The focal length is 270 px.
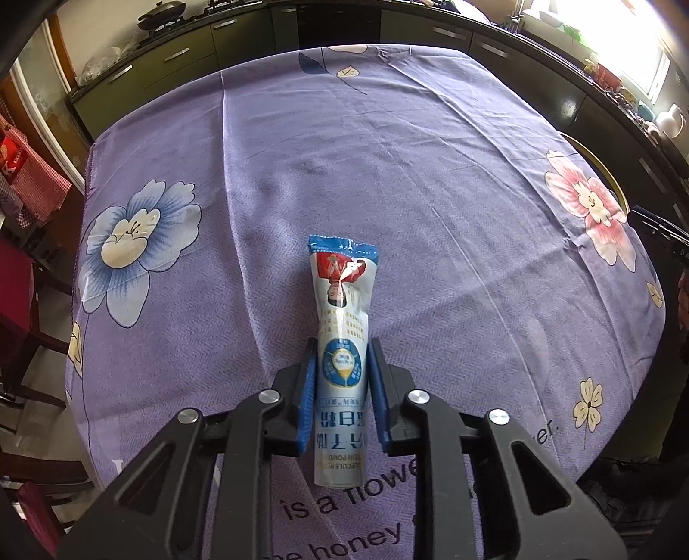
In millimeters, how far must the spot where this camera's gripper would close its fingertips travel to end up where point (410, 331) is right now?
37

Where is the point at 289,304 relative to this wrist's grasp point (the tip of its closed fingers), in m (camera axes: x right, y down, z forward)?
(-0.028, -0.023, 0.009)

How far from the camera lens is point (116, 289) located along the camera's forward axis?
0.470 feet

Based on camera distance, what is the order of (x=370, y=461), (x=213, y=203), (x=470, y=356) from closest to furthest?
(x=370, y=461) < (x=470, y=356) < (x=213, y=203)

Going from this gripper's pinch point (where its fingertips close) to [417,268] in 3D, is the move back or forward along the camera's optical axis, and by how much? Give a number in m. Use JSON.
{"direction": "forward", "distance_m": 0.019}

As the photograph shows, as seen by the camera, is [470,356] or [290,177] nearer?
[470,356]

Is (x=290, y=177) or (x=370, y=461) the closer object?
(x=370, y=461)

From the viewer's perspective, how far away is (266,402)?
0.246ft

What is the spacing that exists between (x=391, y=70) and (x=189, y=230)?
13.23 inches

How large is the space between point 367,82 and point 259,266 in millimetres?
274

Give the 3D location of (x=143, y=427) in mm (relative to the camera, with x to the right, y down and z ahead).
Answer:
(-118, 87, 107)

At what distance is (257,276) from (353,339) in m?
0.071

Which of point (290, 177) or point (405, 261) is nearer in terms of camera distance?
point (405, 261)

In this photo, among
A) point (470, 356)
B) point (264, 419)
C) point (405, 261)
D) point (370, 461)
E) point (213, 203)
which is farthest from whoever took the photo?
point (213, 203)

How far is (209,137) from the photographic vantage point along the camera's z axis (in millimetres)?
212

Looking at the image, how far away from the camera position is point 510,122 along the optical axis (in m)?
0.236

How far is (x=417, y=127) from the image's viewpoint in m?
0.212

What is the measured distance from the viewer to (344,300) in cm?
11.4

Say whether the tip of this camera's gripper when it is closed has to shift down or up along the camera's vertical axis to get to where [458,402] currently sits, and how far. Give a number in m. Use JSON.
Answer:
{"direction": "down", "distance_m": 0.027}

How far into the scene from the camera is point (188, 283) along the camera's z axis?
146 millimetres

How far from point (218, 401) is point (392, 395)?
9.2 centimetres

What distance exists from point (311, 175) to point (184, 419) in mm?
170

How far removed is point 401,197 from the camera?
172 millimetres

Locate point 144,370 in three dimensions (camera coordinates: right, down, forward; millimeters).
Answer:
(-120, 54, 122)

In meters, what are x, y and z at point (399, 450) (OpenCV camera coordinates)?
(0.017, 0.050, 0.066)

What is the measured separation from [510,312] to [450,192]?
0.311ft

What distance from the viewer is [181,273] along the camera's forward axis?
14.9 cm
